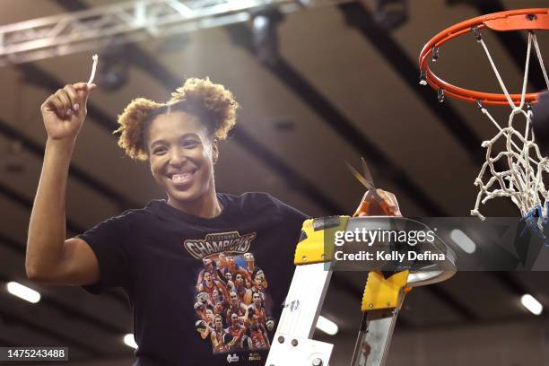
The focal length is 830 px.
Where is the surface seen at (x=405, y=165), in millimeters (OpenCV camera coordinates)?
(1157, -155, 7328)

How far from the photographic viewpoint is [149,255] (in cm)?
235

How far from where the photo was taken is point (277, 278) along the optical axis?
7.72 ft

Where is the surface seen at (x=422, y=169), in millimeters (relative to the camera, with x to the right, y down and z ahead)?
(1332, -125, 7418)

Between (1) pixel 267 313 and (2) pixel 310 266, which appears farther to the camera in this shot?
(1) pixel 267 313

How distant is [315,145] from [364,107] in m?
0.72

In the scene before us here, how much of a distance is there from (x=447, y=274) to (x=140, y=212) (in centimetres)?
93

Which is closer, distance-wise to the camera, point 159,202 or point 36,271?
point 36,271

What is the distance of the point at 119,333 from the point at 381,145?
5513 mm

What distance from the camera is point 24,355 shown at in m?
4.63

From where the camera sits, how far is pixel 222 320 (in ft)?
7.48

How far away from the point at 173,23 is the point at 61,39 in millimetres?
771

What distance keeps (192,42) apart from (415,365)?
20.5ft

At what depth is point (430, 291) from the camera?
390 inches

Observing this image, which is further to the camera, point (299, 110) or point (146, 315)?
point (299, 110)

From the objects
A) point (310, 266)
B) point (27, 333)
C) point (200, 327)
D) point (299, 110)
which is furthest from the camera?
point (27, 333)

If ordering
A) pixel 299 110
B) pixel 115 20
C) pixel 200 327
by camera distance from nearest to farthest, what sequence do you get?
pixel 200 327 < pixel 115 20 < pixel 299 110

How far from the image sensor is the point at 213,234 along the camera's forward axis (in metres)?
2.42

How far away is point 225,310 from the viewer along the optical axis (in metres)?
2.29

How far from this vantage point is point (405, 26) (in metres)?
5.40

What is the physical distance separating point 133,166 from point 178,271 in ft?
16.0

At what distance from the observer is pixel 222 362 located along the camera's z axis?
2.21 meters

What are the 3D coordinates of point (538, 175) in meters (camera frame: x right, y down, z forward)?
(0.79, -0.02, 2.46)
